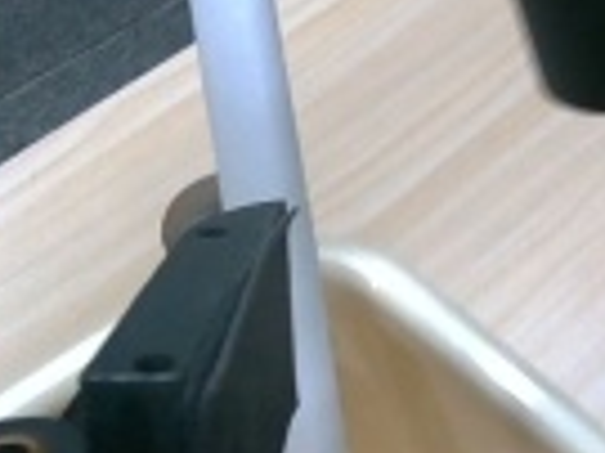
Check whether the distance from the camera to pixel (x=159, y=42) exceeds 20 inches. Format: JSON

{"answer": true}

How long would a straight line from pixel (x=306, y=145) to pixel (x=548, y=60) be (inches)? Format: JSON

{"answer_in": 11.0}

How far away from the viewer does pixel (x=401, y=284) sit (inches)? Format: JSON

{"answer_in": 6.6}

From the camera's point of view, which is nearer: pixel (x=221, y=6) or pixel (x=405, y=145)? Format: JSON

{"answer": "pixel (x=221, y=6)"}

